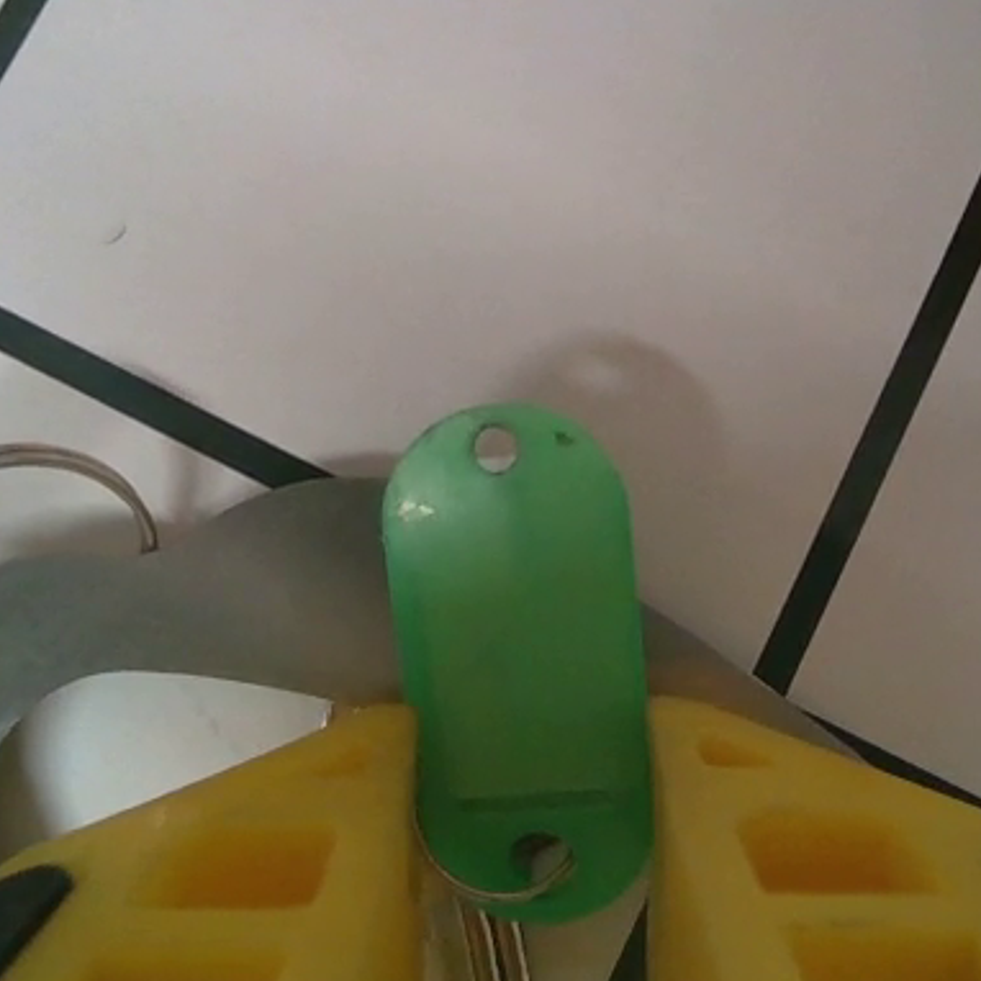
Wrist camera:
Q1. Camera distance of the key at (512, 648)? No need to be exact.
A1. 87 millimeters

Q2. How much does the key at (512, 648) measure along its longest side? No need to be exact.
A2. 46 millimeters

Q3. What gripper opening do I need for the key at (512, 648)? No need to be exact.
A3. 21 millimeters

